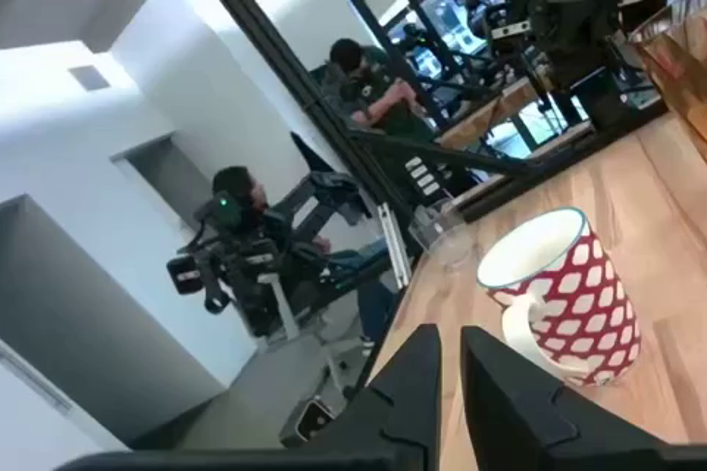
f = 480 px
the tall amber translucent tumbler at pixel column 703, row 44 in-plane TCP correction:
Right 19 cm / up 8 cm
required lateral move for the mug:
Right
